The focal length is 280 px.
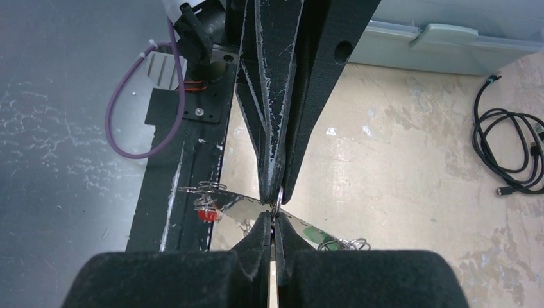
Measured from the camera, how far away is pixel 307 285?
0.111ft

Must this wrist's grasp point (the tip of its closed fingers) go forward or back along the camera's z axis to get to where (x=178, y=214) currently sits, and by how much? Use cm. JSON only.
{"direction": "forward", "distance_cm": 26.0}

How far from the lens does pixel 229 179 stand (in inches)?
17.36

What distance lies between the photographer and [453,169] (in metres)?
0.514

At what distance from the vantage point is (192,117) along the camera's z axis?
0.450 metres

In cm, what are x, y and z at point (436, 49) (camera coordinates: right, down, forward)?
(27.6, -18.8, 47.7)

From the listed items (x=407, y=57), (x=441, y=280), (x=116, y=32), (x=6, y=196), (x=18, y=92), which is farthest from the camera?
(x=407, y=57)

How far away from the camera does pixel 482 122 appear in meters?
0.556

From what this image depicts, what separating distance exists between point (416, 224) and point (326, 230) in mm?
160

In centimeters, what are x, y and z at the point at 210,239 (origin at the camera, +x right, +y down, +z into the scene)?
(-9.8, 12.0, 40.7)

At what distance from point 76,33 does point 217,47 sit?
0.922 ft

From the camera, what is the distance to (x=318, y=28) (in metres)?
0.115

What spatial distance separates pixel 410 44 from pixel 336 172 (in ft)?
0.827

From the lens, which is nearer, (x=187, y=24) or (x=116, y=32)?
(x=187, y=24)

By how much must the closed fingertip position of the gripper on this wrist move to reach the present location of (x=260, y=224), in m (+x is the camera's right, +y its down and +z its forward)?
(-0.005, 0.001, -0.037)

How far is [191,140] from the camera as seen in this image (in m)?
0.445

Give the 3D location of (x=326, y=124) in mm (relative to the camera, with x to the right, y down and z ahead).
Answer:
(87, -59, 498)

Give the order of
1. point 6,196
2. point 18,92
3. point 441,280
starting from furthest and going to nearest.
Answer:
point 18,92
point 6,196
point 441,280

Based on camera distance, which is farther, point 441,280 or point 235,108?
point 235,108

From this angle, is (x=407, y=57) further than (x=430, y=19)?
Yes

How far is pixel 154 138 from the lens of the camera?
0.432 m

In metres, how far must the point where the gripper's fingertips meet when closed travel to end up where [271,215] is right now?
0.023

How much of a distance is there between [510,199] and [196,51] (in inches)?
23.88

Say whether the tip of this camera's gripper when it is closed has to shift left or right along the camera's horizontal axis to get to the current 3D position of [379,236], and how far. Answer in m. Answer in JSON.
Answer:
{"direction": "right", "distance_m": 0.169}

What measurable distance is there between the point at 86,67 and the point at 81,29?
7.5cm

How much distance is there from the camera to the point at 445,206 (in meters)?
0.489

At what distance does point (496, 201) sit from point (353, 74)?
0.356 meters
